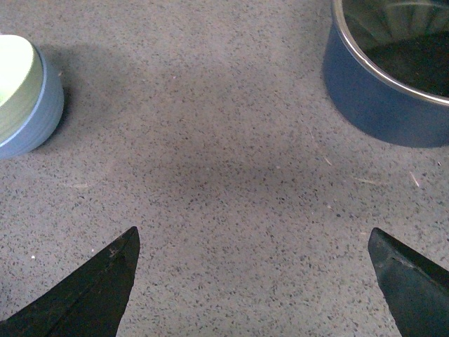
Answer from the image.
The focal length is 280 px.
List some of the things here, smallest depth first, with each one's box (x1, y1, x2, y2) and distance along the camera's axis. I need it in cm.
dark blue pot: [323, 0, 449, 147]; 20.3 cm
light blue bowl: [0, 47, 64, 159]; 27.2 cm

